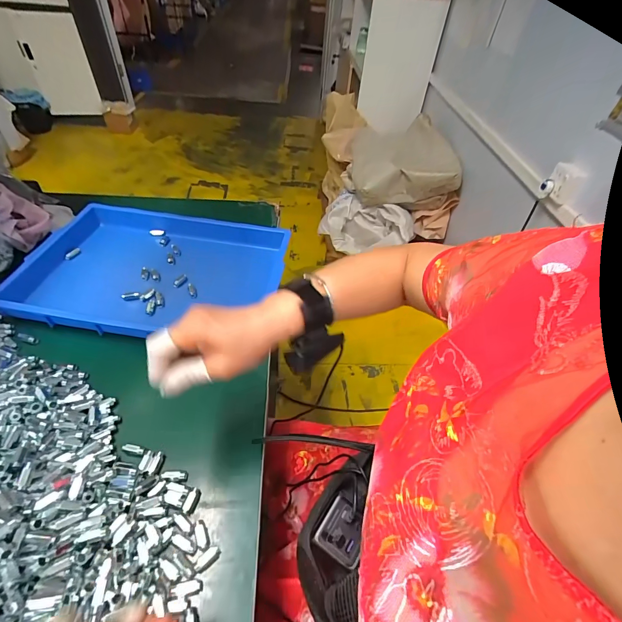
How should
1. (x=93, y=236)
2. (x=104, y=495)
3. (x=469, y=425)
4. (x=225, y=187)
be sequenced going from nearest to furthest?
(x=469, y=425) < (x=104, y=495) < (x=93, y=236) < (x=225, y=187)

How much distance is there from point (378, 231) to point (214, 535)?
1606 mm

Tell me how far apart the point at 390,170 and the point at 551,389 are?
66.70 inches

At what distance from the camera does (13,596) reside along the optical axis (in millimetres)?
301

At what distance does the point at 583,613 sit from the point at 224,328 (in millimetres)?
277

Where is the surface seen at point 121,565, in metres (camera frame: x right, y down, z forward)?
(-0.186, 0.250, 0.337)

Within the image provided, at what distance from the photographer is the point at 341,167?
2.055 meters

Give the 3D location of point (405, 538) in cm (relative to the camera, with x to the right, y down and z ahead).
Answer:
(5.3, 12.9, 19.5)

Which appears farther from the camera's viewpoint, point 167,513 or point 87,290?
point 87,290

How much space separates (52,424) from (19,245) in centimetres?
40.5

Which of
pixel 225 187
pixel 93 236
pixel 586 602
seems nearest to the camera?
pixel 586 602

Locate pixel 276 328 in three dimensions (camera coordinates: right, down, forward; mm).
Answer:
(-33, 17, 332)

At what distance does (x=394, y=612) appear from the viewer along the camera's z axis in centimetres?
17.3

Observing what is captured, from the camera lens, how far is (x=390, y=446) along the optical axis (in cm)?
23.8

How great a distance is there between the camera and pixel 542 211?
1114 mm

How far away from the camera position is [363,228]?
5.893 ft

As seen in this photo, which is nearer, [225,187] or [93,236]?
[93,236]

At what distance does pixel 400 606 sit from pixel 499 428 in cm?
10.5

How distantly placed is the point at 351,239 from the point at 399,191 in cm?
33.9

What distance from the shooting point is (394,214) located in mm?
1679

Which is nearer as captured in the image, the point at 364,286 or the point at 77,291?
the point at 364,286

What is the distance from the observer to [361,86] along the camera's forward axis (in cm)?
214.2

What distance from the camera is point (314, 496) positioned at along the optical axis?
0.523 meters
